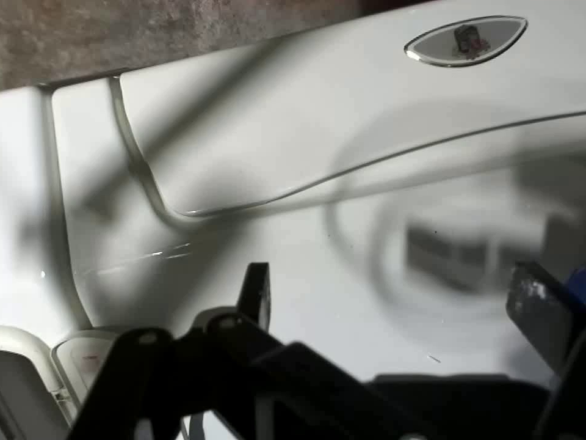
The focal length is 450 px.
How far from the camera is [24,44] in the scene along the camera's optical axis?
101.2cm

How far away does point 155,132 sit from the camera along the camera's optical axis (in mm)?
366

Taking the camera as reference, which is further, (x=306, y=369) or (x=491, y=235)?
(x=491, y=235)

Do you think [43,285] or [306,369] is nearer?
[306,369]

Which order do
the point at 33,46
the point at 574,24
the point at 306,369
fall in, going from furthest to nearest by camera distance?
the point at 33,46, the point at 574,24, the point at 306,369

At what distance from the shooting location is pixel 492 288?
363 millimetres

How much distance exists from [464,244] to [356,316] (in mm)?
105

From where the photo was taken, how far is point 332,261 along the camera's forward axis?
358 mm

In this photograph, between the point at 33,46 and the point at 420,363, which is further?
the point at 33,46

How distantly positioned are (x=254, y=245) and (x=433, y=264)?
145 mm

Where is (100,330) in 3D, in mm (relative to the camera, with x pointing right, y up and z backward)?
(-152, -88, -359)

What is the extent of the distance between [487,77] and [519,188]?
8.9 centimetres

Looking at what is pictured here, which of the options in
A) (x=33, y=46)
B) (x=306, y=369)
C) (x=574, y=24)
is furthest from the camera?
(x=33, y=46)

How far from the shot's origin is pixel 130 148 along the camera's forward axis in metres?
0.365

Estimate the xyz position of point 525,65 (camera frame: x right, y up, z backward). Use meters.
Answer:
(0.179, 0.119, -0.338)

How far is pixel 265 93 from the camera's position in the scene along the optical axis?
1.183 ft

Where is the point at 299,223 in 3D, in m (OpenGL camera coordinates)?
(0.005, -0.003, -0.352)

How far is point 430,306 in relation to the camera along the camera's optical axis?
369mm

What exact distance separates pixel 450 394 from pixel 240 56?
33.4 centimetres

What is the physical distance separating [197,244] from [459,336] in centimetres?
23.3

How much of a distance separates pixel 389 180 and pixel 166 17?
841 millimetres

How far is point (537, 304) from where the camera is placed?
0.455ft

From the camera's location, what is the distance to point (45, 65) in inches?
40.36
